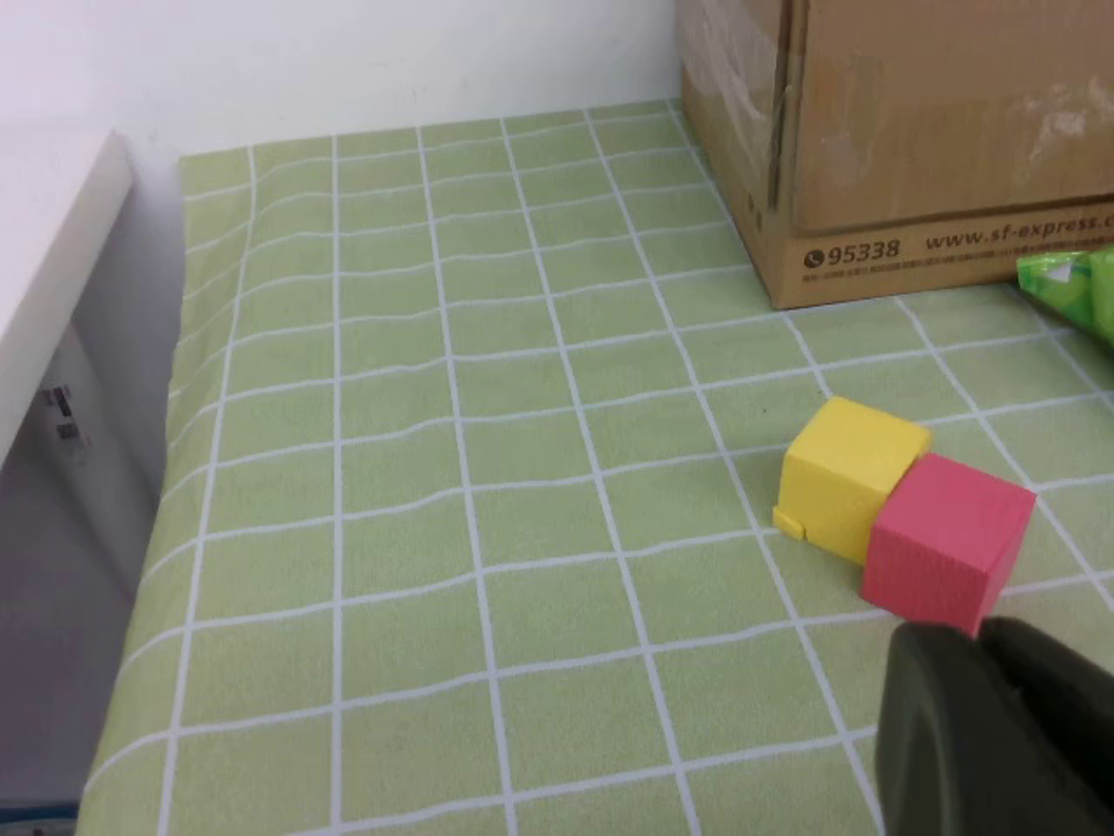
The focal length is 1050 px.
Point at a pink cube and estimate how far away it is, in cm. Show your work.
Pixel: (949, 526)
Endpoints: (875, 520), (1009, 568)
Size in pixels = √((1009 - 875)² + (568 - 520)²) = 142 px
Physical size ≈ 4.1 cm
Depth = focal length · physical size / size in pixels = 1050 · 4.1 / 142 = 30.3 cm
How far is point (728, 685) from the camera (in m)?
0.327
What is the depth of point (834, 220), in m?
0.435
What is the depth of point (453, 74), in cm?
62.2
